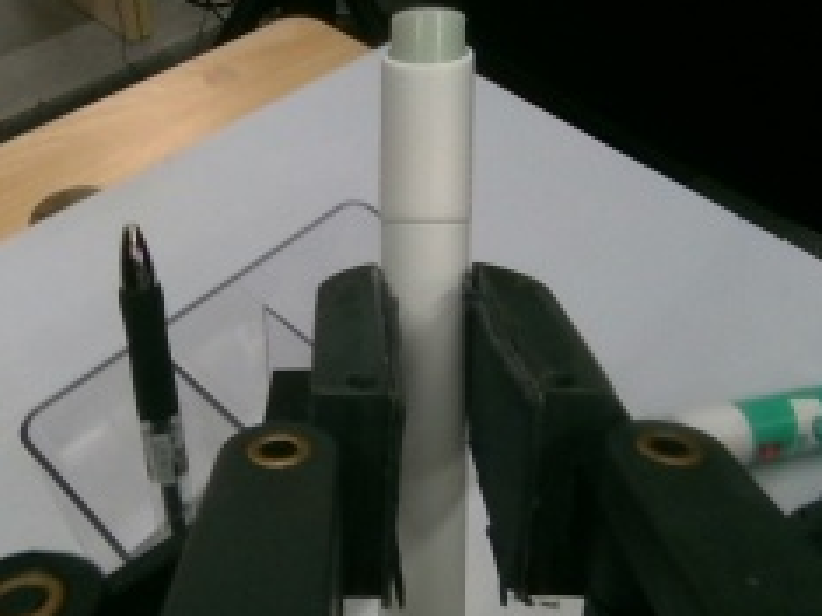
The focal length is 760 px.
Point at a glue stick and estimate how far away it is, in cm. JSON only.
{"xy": [813, 418], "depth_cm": 29.8}
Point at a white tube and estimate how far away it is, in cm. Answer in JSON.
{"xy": [431, 57], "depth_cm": 9.0}
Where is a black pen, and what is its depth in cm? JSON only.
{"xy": [141, 299], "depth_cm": 19.8}
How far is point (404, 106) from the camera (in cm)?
9.1
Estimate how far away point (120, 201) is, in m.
0.397
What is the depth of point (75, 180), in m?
0.438
